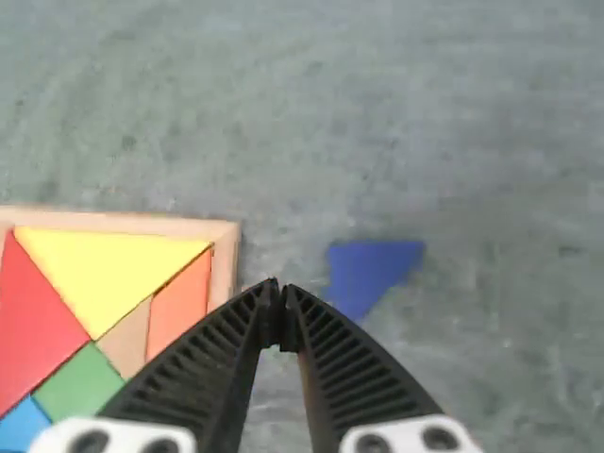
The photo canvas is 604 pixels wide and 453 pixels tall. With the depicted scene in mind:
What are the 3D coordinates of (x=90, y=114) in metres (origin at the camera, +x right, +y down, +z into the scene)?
(-0.116, -0.059, 0.224)

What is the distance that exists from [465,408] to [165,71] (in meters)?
0.23

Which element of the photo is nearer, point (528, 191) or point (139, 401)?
point (139, 401)

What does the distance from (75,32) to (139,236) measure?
12.2 centimetres

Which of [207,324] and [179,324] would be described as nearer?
[207,324]

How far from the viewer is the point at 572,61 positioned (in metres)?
0.23

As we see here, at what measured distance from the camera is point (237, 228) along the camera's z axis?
0.679 feet

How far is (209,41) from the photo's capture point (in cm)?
23.1

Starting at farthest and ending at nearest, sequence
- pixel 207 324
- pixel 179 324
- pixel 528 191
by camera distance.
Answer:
pixel 528 191 → pixel 179 324 → pixel 207 324

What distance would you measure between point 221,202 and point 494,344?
0.499 feet

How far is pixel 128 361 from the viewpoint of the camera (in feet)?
0.65

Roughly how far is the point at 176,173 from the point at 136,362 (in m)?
0.09

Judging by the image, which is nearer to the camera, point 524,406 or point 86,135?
point 524,406

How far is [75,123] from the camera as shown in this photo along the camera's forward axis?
0.733ft

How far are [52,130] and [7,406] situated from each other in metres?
0.14

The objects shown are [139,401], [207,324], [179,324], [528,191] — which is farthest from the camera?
[528,191]

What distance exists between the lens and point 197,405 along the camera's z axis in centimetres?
8.3

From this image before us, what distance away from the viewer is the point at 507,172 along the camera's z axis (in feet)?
0.72

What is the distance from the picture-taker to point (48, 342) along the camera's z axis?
0.644ft

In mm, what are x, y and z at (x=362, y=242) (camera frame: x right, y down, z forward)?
(26, 8, 214)

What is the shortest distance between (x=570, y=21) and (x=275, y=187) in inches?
7.40

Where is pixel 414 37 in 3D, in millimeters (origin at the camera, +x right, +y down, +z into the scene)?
(56, -103, 233)

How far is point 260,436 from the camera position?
200 millimetres
